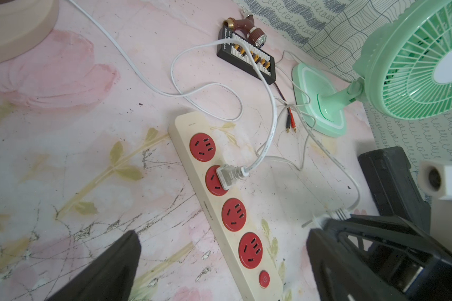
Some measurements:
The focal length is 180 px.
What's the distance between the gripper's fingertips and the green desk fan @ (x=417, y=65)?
Roughly 40.2 centimetres

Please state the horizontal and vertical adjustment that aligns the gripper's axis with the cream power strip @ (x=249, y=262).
Right 3.0 centimetres, down 13.3 centimetres

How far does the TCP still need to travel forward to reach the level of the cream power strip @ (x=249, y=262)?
Roughly 6.6 centimetres

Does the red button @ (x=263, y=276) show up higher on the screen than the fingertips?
No

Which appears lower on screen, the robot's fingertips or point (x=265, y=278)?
Point (x=265, y=278)

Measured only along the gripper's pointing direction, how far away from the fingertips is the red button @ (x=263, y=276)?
Roughly 6.1 centimetres

